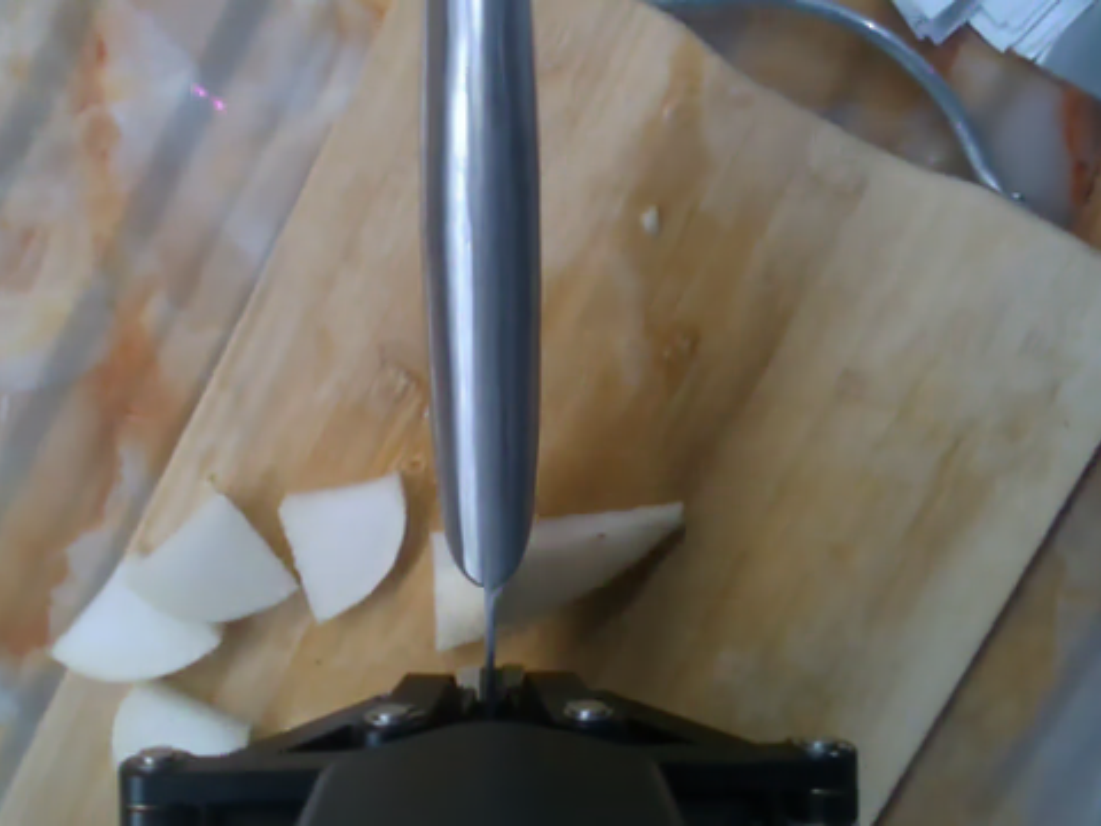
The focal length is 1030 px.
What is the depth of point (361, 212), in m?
0.284
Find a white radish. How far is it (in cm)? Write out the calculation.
Location: (214, 577)
Opposite edges: (173, 614), (260, 537)
Apparent size = sqrt((260 - 173)**2 + (614 - 537)**2) = 116 px
Real size ~ 3.0 cm
Distance = focal length * real size / apparent size = 1030 * 3.0 / 116 = 26.6 cm
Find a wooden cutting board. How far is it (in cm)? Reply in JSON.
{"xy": [847, 352], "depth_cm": 29.5}
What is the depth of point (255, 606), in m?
0.284
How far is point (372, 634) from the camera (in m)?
0.300
